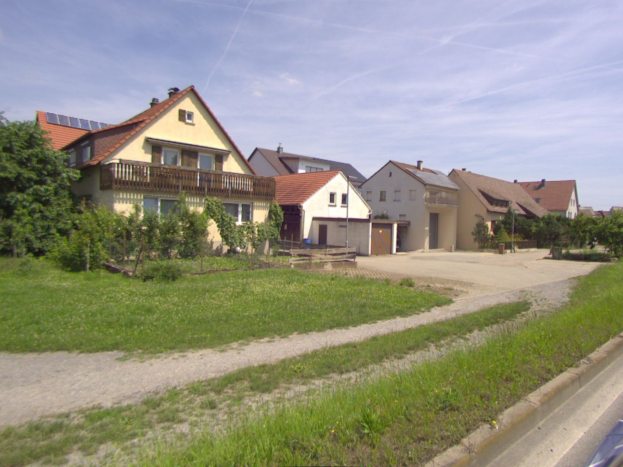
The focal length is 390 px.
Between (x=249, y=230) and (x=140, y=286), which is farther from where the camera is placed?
(x=249, y=230)

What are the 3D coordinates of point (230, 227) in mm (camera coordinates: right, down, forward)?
(-4307, -316, 20773)

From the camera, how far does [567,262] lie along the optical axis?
83.3 feet

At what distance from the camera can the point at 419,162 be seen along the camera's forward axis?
47051 millimetres

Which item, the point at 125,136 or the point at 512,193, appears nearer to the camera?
the point at 125,136

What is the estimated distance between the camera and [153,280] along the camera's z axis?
11.5 meters

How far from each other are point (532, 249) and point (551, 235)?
8.71 meters

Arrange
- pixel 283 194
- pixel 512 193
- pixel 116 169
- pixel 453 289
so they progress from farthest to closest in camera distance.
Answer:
pixel 512 193 > pixel 283 194 > pixel 116 169 > pixel 453 289

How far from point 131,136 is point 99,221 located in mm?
6571

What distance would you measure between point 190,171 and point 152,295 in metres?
11.9

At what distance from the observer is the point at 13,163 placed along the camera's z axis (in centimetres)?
1758

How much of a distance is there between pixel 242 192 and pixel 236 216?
5.01ft

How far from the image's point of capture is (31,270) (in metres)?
12.3

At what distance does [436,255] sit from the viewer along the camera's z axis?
95.7 ft

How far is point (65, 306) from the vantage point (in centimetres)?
783

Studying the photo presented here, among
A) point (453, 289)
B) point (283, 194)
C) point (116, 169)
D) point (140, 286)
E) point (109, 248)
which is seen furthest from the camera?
point (283, 194)

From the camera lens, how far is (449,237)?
126 feet

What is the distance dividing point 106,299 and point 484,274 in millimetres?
14273

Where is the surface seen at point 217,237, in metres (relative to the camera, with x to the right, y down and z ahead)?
(-5.20, 0.21, 21.55)

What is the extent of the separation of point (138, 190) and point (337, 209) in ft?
58.1

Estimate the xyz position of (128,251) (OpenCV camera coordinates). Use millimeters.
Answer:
(-7887, 737, 16856)

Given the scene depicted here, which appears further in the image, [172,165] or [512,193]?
[512,193]

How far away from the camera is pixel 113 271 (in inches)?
552
